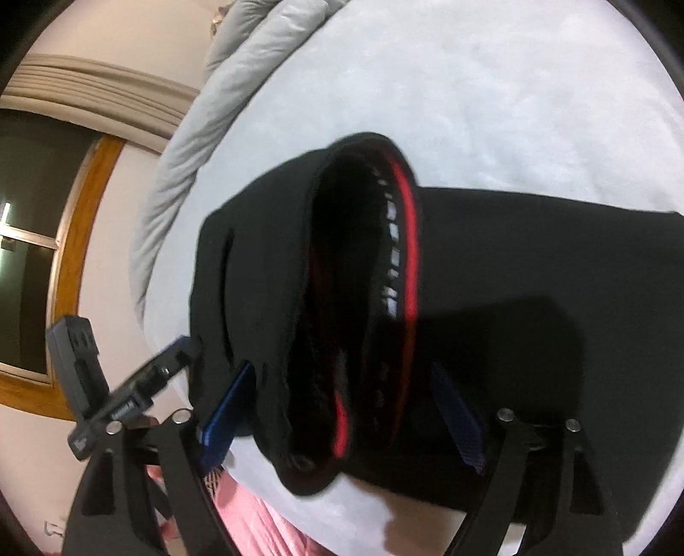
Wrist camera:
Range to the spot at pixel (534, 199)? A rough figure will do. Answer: Around 10 cm.
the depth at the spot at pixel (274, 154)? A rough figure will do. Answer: Around 31 cm.
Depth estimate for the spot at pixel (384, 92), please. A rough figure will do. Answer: Around 21 cm.
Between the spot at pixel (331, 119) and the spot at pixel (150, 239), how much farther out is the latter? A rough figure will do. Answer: Around 31 cm.
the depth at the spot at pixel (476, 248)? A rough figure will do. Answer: Around 12 cm.
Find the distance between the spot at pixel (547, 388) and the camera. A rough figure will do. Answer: Around 9 cm.
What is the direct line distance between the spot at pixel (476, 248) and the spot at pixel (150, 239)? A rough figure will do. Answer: Around 73 cm.
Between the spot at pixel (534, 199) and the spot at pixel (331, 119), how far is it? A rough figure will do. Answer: Around 23 cm.
